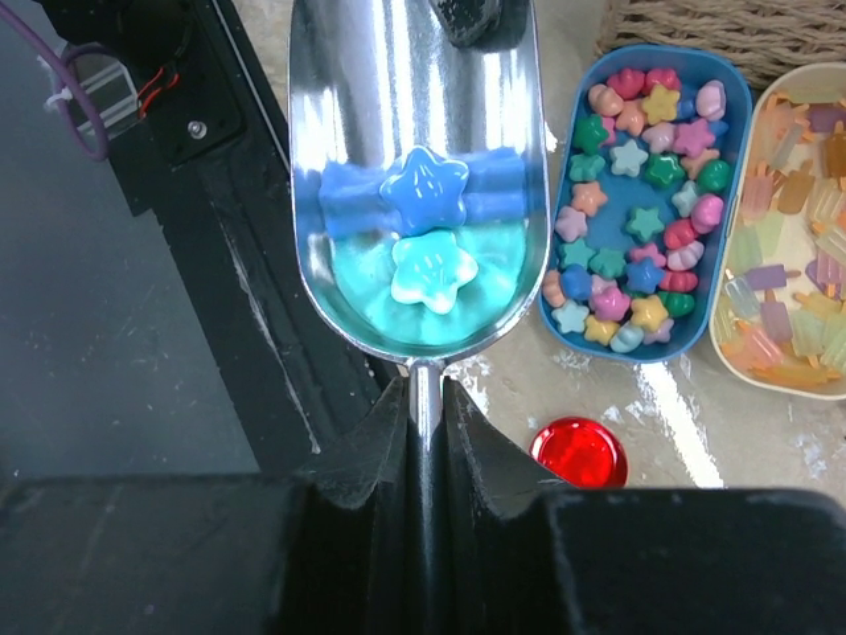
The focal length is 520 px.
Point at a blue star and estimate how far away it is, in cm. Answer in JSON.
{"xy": [427, 188], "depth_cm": 11.8}
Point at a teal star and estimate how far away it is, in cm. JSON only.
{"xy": [432, 265], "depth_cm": 11.9}
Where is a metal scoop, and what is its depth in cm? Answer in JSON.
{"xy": [380, 85], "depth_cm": 11.9}
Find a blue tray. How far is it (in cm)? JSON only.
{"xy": [697, 66], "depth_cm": 31.1}
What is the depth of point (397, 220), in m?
0.119
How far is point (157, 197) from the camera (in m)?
0.406
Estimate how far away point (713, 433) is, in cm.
34.3
